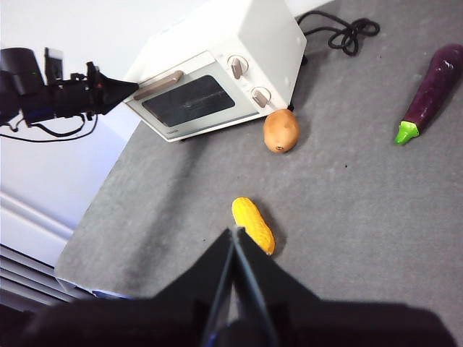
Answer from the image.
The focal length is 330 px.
### The eggplant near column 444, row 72: offset from the fingertips, in the hand frame? Use a full sentence.
The eggplant is 28.1 centimetres right, 3.8 centimetres up and 34.5 centimetres forward.

### How should I move, left or right, to get my gripper in line with the yellow corn cob? Tell me briefly.
Right, as far as I can tell.

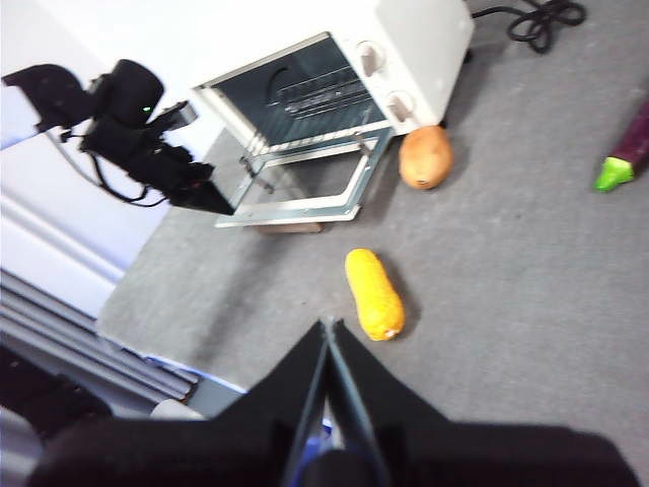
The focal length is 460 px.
### How should I move, left or right, to get my gripper in line with the yellow corn cob? Tell me briefly.
Right, as far as I can tell.

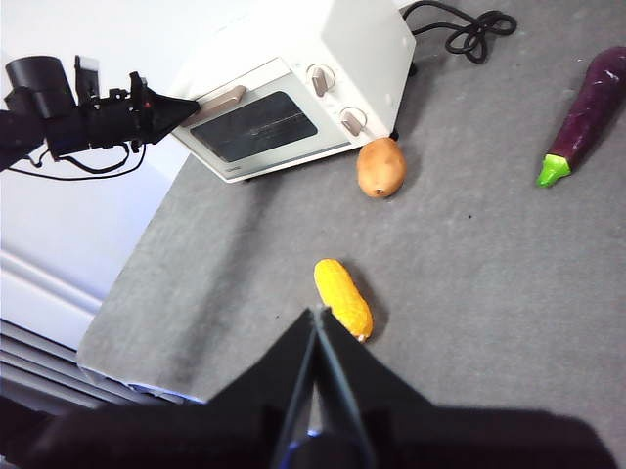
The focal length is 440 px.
### How should I move, left or right, to get my gripper in line with the yellow corn cob? Tell me briefly.
Right, as far as I can tell.

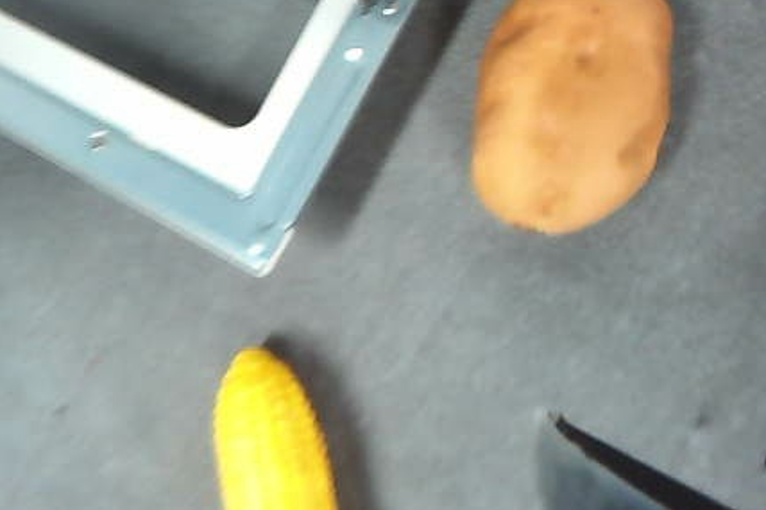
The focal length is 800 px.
### How should I move, left or right, to get my gripper in line with the potato? Tell me briefly.
Right, as far as I can tell.

